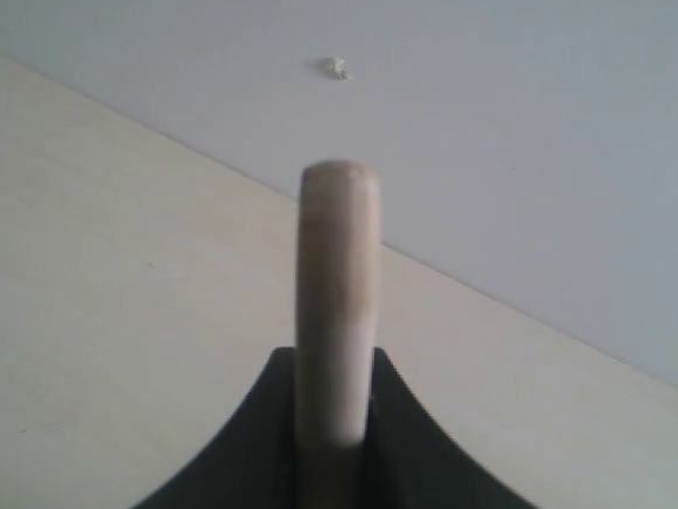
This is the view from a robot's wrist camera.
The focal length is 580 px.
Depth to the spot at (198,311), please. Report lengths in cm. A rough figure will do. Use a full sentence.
The spot at (198,311) is at a depth of 37 cm.

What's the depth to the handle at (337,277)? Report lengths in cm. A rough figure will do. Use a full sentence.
The handle at (337,277) is at a depth of 7 cm.

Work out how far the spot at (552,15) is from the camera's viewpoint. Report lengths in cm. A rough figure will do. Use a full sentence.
Relative to the camera, the spot at (552,15) sits at a depth of 42 cm.

